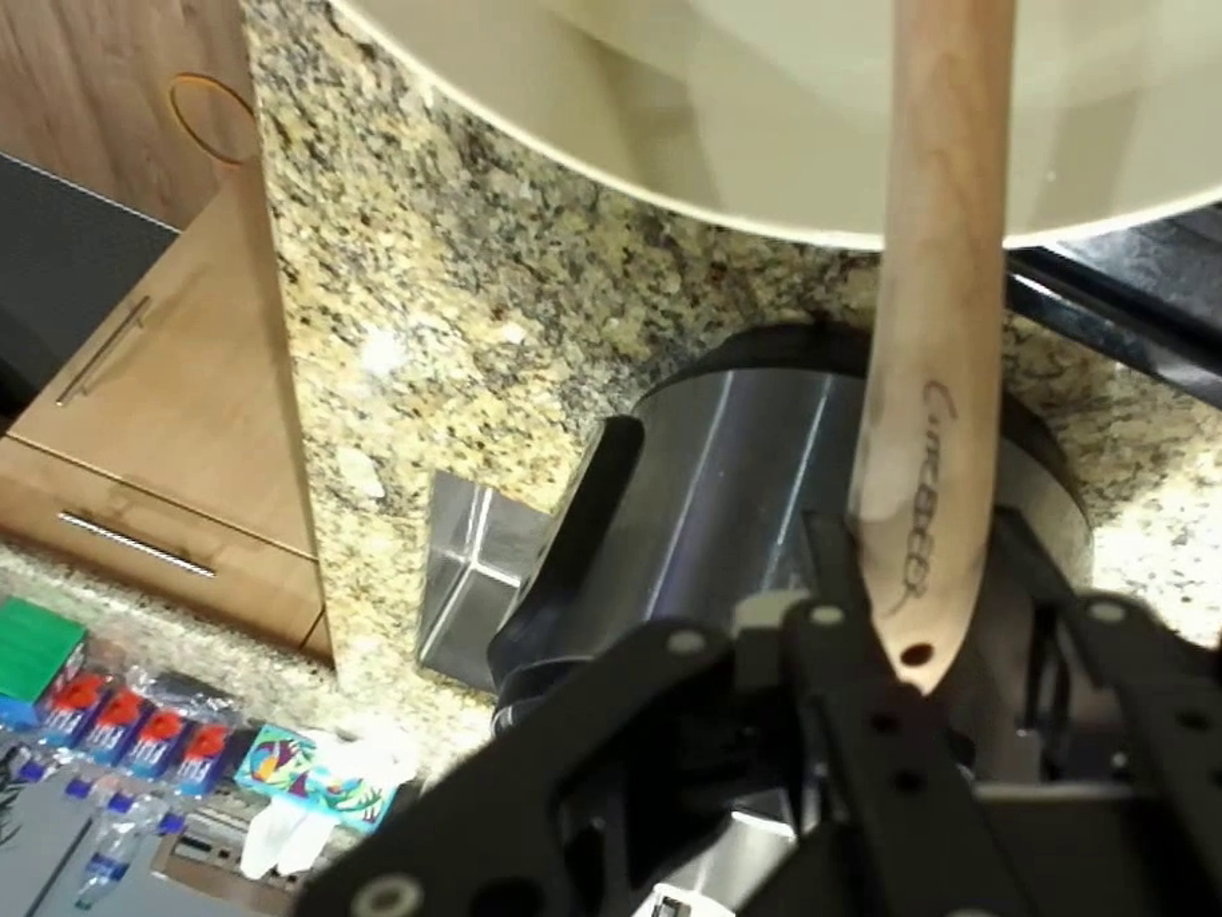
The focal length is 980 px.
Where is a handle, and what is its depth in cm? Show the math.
Location: (923, 489)
Endpoints: (873, 338), (1000, 347)
Span in the image = √((1000 − 873)² + (347 − 338)²) = 127 px
True span ≈ 2.1 cm
Depth = focal length × true span ÷ span in the image = 980 × 2.1 ÷ 127 = 16.2 cm
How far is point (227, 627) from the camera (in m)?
1.25
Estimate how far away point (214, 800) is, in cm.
156.4
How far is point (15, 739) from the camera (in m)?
1.49
